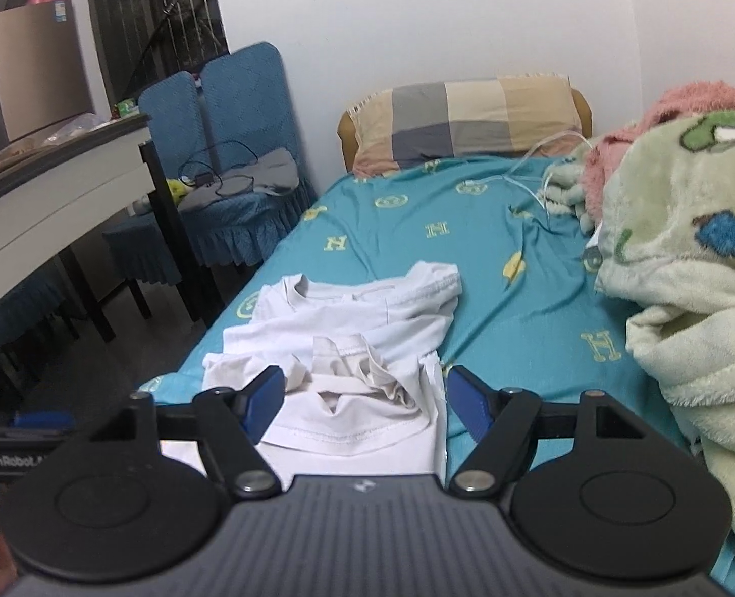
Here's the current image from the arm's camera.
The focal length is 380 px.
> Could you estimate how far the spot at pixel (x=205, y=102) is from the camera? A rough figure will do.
Around 128cm.
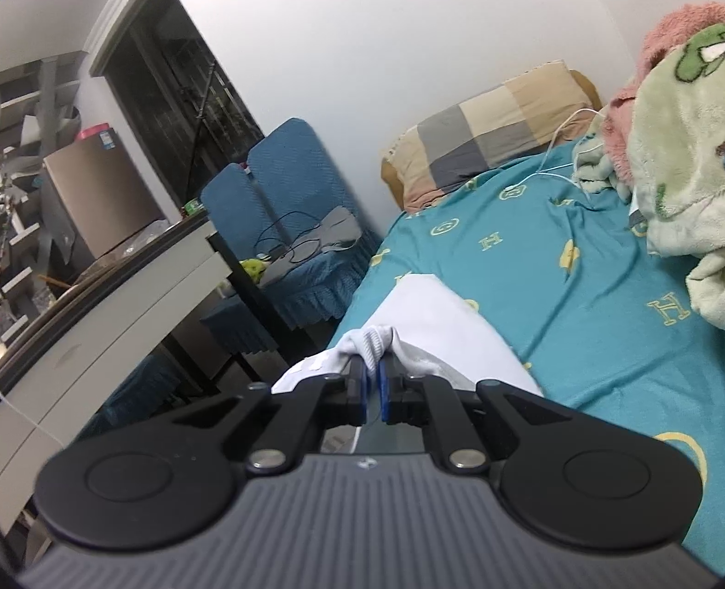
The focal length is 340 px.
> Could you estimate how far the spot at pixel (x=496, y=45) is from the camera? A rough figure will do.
Around 90cm.
